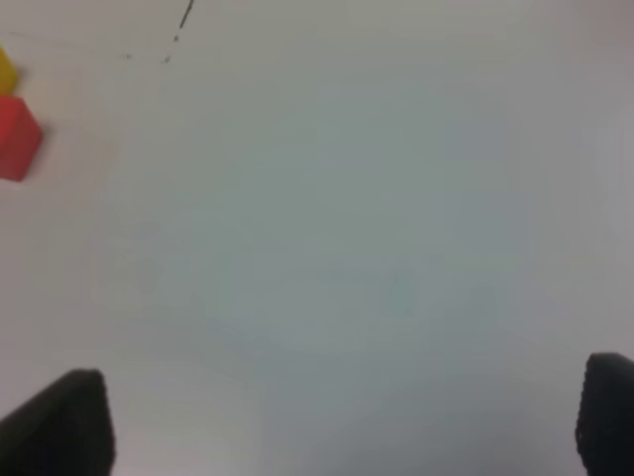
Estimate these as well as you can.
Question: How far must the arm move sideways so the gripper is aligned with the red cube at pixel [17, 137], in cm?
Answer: left: 17.9

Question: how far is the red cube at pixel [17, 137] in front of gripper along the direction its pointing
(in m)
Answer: 0.254

